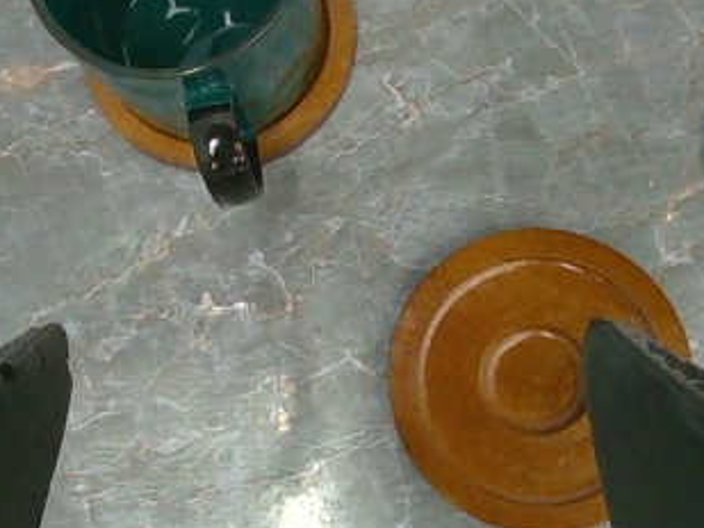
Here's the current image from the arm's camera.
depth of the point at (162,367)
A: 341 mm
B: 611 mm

A: 341 mm

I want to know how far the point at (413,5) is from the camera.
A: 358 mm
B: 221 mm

A: 358 mm

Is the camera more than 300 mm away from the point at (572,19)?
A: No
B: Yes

B: Yes

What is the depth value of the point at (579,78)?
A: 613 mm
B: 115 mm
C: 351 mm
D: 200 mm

C: 351 mm

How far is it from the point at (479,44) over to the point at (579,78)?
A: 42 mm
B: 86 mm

A: 42 mm

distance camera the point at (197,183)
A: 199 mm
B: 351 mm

B: 351 mm

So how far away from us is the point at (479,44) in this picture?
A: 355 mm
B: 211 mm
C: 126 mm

A: 355 mm

